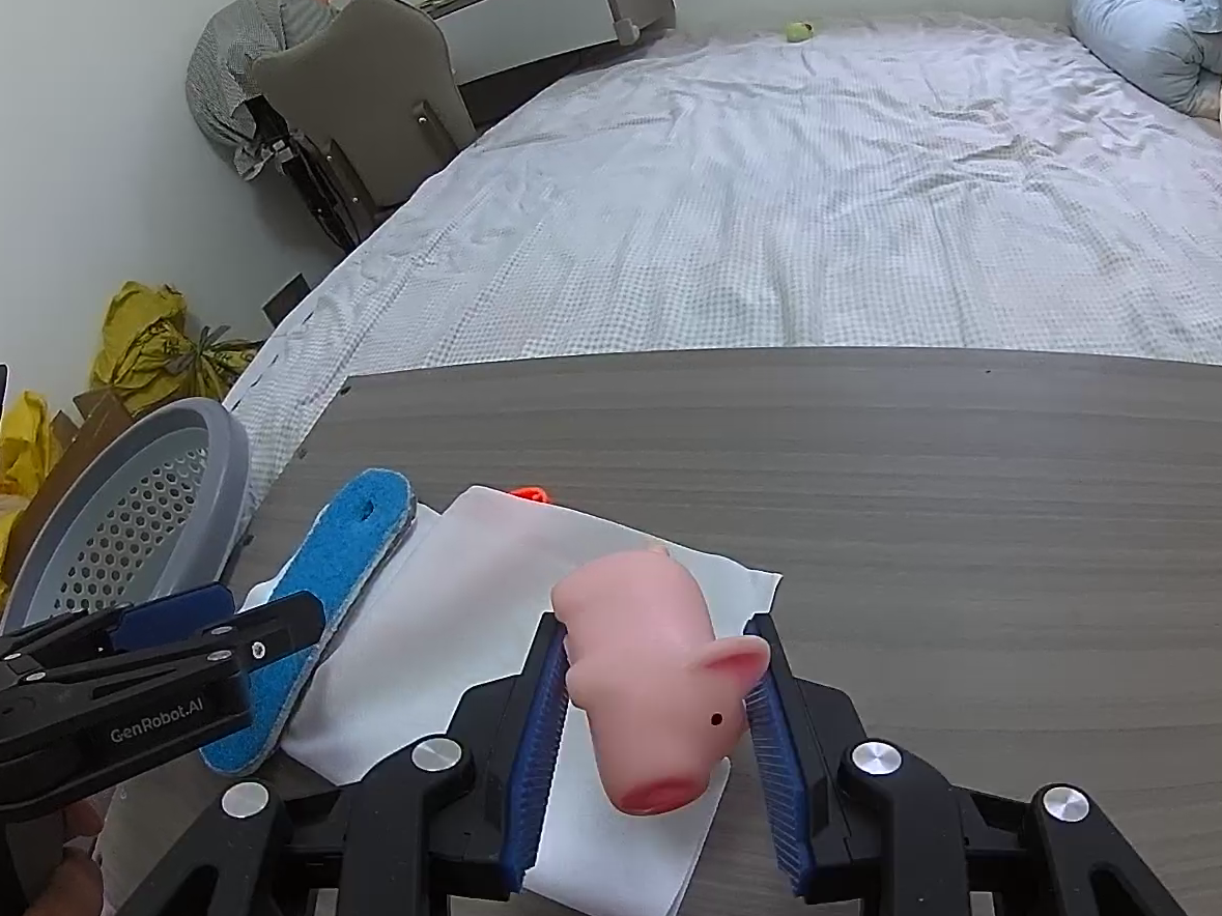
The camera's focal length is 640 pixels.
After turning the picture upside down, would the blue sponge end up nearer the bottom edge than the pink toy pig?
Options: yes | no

yes

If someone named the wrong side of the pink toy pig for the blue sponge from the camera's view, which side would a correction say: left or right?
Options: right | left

left

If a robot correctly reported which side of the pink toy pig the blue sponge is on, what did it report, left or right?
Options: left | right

left

